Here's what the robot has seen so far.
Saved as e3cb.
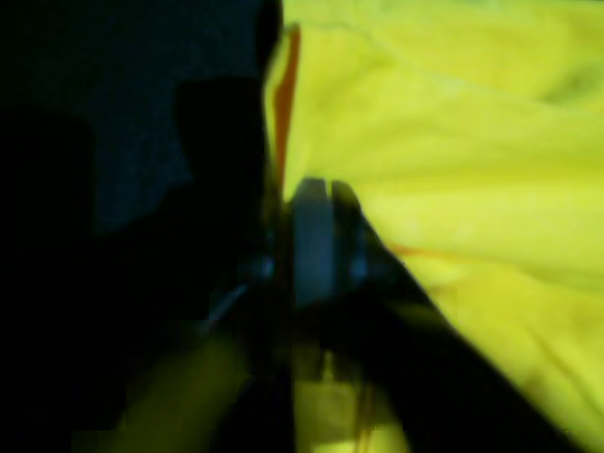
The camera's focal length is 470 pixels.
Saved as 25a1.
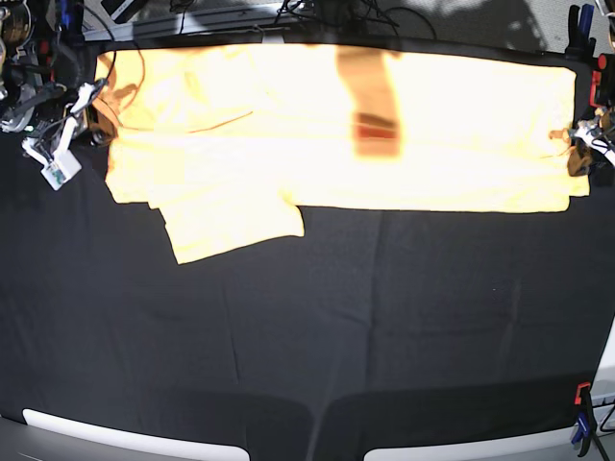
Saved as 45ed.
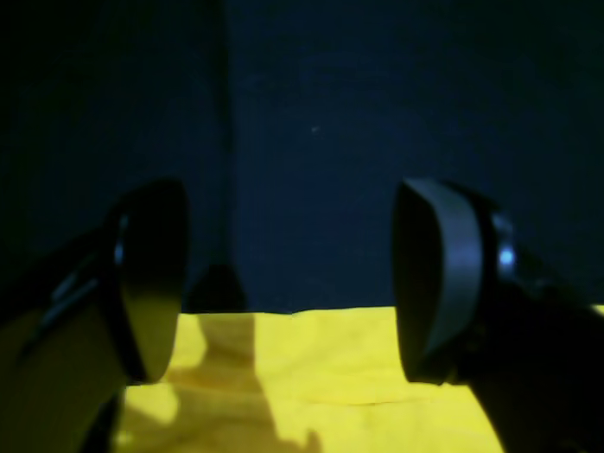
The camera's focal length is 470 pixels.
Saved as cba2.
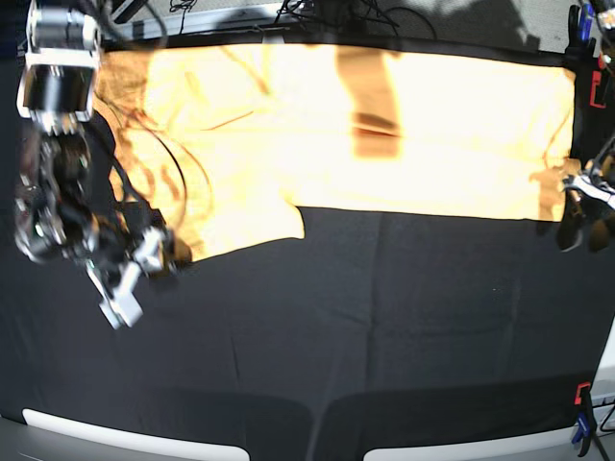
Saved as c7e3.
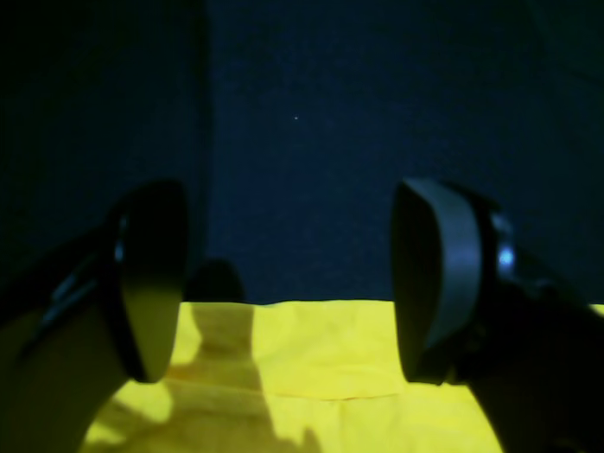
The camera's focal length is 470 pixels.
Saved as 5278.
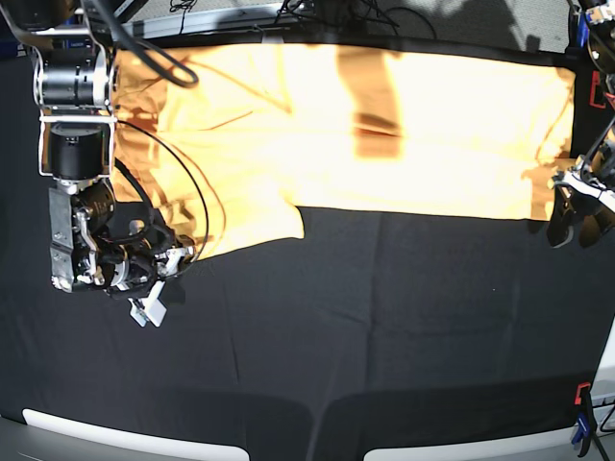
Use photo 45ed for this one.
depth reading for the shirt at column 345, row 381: 0.226 m.
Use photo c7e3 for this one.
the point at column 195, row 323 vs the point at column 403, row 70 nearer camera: The point at column 195, row 323.
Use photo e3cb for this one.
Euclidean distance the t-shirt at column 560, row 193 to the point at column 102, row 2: 0.151 m.
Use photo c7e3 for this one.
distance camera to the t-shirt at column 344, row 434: 0.207 m.
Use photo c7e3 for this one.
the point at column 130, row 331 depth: 0.083 m.
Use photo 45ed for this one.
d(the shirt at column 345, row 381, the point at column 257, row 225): 0.100 m.
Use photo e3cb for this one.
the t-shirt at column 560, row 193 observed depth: 0.146 m.
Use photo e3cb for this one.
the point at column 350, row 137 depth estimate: 0.138 m.
